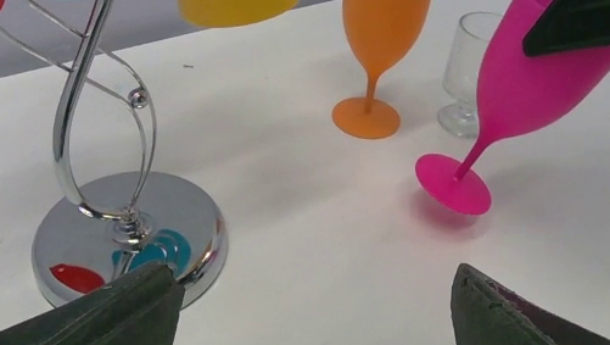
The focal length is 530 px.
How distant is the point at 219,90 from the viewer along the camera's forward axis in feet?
1.98

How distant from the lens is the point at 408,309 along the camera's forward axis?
1.316ft

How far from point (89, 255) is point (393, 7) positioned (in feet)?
1.05

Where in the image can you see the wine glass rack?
(84, 238)

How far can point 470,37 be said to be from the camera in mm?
505

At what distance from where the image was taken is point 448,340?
382mm

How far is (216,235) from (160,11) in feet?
1.22

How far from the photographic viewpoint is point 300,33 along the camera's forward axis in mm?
714

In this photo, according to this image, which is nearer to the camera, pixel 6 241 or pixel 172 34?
pixel 6 241

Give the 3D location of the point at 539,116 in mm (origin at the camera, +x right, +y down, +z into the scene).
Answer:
(168, -40, 373)

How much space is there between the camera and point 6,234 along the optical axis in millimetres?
434

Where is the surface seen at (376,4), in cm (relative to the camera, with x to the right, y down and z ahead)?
(6.2, -14.3, 46.1)

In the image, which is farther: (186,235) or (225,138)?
(225,138)

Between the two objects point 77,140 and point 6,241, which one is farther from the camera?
point 77,140

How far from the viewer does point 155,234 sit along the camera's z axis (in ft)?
1.37

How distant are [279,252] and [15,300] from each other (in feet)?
0.65

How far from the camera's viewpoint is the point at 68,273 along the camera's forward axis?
1.270ft

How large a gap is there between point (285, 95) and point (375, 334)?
0.31 meters
